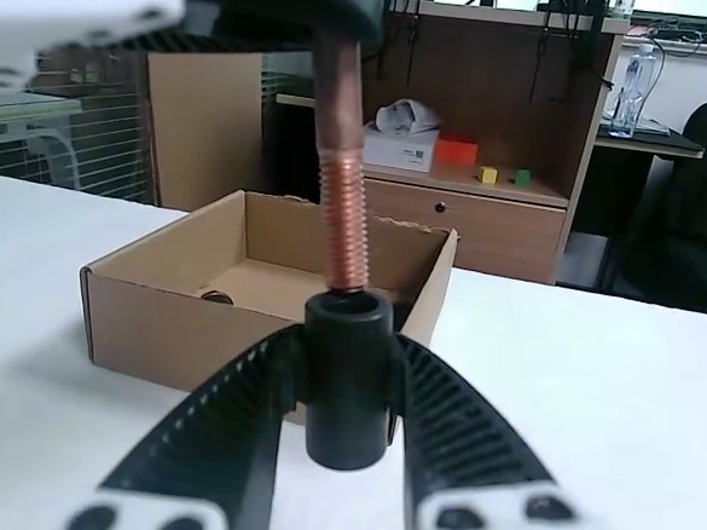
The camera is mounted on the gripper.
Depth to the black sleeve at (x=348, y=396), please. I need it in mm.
Roughly 125 millimeters.

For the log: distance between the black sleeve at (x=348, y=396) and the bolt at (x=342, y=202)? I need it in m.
~0.044 meters

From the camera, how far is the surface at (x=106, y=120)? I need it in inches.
It's about 41.7 inches away.

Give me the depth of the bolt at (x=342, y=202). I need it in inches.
Somewhere near 4.8 inches.

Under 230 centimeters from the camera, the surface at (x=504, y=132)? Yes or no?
Yes.

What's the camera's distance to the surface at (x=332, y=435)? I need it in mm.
Its depth is about 129 millimeters.

